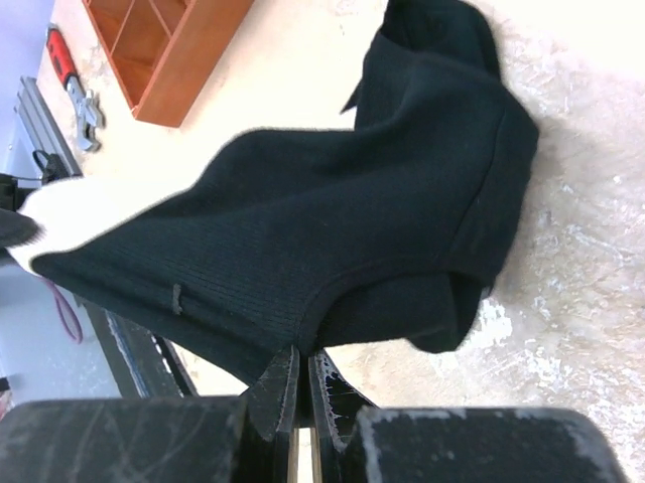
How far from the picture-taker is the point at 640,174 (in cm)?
21.0

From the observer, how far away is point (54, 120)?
0.686m

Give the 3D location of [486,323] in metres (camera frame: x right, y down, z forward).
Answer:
(0.096, 0.048, 0.258)

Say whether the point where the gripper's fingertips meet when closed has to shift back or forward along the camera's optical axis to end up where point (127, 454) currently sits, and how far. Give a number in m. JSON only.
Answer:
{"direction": "back", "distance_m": 0.116}

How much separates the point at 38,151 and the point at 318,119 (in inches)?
22.89

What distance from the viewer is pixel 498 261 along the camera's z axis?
0.708 feet

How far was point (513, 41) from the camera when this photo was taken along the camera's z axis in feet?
0.804

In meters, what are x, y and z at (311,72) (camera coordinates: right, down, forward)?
(-0.008, -0.130, 0.339)

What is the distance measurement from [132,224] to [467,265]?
14.1 centimetres

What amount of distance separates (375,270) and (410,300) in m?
0.018

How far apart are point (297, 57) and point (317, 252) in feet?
0.795

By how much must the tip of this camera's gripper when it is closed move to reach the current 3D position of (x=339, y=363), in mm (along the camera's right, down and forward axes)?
(18, 54, 182)

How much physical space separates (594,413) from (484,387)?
56 mm

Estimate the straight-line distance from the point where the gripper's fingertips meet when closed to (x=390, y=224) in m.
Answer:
0.062

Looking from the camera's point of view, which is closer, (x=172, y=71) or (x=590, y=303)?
(x=590, y=303)

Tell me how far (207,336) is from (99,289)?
43 millimetres

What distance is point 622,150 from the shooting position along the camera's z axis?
0.704 ft

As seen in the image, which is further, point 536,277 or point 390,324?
point 536,277

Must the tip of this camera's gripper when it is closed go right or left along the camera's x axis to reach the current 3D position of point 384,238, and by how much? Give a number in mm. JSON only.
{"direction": "right", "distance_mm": 30}

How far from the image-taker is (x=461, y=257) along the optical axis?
19.3 centimetres

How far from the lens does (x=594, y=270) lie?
0.223 m

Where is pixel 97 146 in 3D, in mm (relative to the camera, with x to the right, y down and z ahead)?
(-301, -127, 576)

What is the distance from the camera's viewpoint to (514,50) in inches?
9.63

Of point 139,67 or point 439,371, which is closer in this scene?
point 439,371

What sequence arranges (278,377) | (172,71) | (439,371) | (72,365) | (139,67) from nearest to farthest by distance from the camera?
1. (278,377)
2. (439,371)
3. (172,71)
4. (139,67)
5. (72,365)

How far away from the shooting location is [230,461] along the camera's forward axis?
3.1 centimetres

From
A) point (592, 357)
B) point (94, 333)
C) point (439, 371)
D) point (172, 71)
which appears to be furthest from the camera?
point (94, 333)
